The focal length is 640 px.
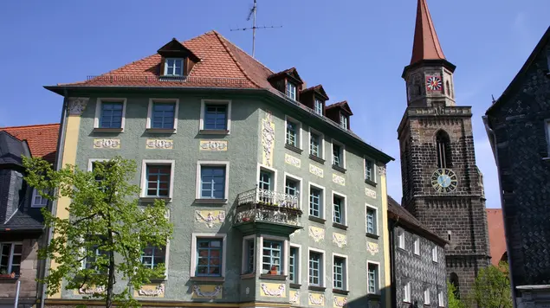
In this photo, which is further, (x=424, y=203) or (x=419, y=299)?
(x=424, y=203)

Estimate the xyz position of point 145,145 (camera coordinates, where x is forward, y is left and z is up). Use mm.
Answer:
(23078, 4673, 296)

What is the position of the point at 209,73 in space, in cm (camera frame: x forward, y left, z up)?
(2466, 253, 308)

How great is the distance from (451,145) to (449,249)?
921cm

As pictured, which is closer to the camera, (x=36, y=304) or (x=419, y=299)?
(x=36, y=304)

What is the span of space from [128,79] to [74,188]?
4.56 meters

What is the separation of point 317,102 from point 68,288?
14.1 metres

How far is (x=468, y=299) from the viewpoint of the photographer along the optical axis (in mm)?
48750

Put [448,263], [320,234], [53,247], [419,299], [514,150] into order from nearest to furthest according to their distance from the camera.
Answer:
[53,247]
[514,150]
[320,234]
[419,299]
[448,263]

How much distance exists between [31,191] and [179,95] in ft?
21.8

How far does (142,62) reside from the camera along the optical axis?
2544cm

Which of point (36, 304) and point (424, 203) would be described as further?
point (424, 203)

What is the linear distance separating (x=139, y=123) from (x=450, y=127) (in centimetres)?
3802

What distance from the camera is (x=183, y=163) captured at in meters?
22.9

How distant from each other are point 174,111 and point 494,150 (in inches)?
467

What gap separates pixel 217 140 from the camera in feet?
76.5

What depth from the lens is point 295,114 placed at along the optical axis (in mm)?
25641

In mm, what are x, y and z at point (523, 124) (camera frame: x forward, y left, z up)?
(21484, -8323, 1001)

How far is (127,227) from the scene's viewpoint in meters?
17.9

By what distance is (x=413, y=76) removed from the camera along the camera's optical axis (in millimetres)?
59438

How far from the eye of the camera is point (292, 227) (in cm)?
2258

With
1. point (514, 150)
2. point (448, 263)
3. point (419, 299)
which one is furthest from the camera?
point (448, 263)

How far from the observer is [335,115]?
29.3 metres
